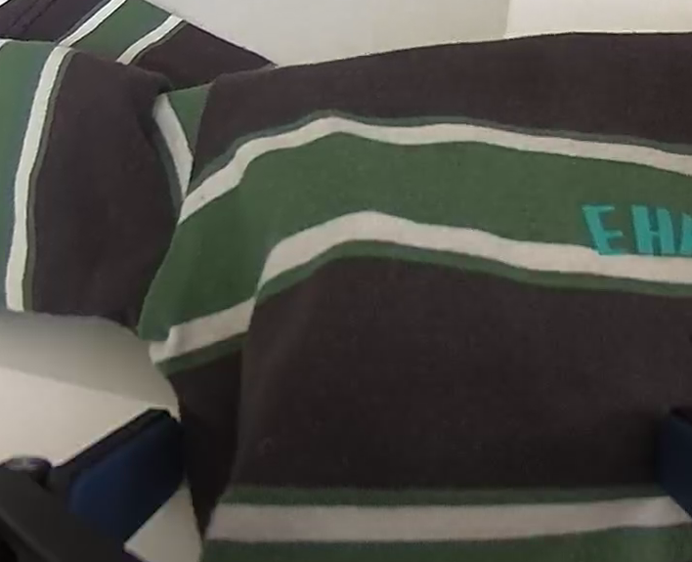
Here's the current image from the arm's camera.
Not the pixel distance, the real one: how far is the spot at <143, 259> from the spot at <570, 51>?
about 11.9cm

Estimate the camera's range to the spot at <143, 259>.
about 16.7cm

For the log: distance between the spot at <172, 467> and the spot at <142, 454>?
about 1.0cm

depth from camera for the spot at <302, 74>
about 17.2cm

